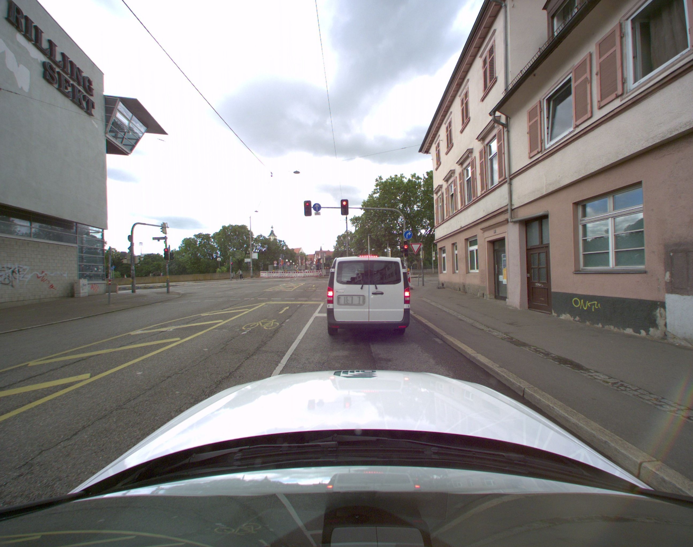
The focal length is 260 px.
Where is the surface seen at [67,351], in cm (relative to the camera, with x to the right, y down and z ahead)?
(-567, 158, 517)

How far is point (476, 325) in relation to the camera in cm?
692

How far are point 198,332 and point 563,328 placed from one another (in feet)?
29.4

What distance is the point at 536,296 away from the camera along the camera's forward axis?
860 cm

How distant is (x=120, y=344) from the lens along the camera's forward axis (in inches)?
223

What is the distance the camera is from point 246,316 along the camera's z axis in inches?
346

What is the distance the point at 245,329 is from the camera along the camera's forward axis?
6.83 m

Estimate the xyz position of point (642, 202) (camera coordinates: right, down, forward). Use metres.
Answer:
(5.85, -1.37, 5.20)

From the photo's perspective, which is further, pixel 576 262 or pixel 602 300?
pixel 576 262

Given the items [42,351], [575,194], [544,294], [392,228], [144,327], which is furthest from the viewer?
[392,228]

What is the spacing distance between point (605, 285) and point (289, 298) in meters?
11.8

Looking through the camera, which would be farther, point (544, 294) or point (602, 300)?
point (544, 294)

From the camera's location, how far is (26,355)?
5031mm

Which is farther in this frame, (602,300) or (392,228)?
(392,228)

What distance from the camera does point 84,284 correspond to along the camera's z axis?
657 inches

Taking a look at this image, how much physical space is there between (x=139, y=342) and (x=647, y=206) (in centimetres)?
1087

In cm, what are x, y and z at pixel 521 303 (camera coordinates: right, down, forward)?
(587, 108, 897)

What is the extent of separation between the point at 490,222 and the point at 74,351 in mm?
13337

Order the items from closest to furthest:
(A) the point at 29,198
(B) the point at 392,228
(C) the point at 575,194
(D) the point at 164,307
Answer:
(C) the point at 575,194, (D) the point at 164,307, (A) the point at 29,198, (B) the point at 392,228

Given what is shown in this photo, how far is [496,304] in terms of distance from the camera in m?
10.00

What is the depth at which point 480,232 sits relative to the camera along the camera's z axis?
12.0 meters

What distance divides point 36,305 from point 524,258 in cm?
2264

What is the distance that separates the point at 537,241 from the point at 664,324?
4.16 meters
